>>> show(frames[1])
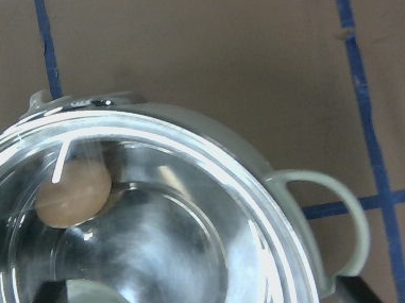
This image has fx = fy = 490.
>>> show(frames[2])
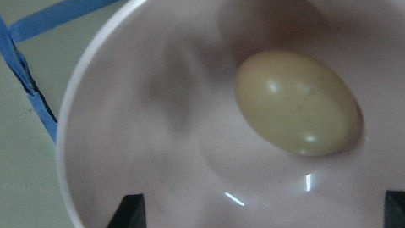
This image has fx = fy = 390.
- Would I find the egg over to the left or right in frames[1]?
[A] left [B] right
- A
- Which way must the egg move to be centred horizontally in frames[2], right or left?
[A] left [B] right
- A
